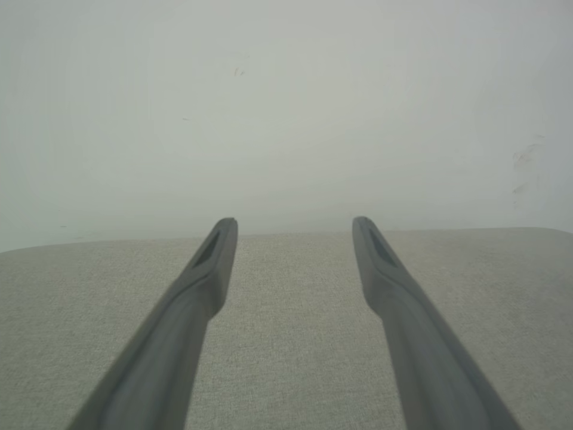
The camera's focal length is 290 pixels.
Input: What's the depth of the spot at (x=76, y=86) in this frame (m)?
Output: Roughly 0.539 m.
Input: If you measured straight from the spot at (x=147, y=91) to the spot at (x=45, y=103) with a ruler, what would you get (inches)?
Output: The distance is about 7.3 in.
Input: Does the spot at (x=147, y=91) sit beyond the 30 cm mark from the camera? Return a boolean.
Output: true
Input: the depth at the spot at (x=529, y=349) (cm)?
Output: I'd estimate 27.5 cm.
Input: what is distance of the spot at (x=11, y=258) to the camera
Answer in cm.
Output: 42.6 cm, roughly.
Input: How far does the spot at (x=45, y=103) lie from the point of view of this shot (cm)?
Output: That's 54.4 cm.
